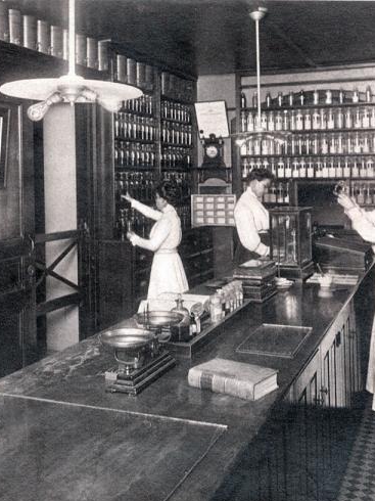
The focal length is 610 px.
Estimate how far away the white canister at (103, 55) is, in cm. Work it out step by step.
Edge pixels: (103, 41), (103, 71)
Real span ≈ 28.4 cm
Span in the image = 71 − 41 = 30 px
Distance from the camera = focal length × real span ÷ span in the image = 610 × 28.4 ÷ 30 = 577.5 cm
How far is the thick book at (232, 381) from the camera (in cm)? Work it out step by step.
Edge pixels: (190, 368), (277, 388)
Real span ≈ 31.5 cm
Span in the image = √((277 − 190)² + (388 − 368)²) = 89 px
Distance from the camera = focal length × real span ÷ span in the image = 610 × 31.5 ÷ 89 = 215.9 cm
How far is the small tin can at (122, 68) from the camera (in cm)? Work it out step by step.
Edge pixels: (121, 55), (121, 82)
Real span ≈ 27.6 cm
Span in the image = 82 − 55 = 27 px
Distance from the camera = focal length × real span ÷ span in the image = 610 × 27.6 ÷ 27 = 623.6 cm
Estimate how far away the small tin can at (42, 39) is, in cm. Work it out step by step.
Edge pixels: (43, 20), (43, 53)
Real span ≈ 26.5 cm
Span in the image = 53 − 20 = 33 px
Distance from the camera = focal length × real span ÷ span in the image = 610 × 26.5 ÷ 33 = 489.8 cm
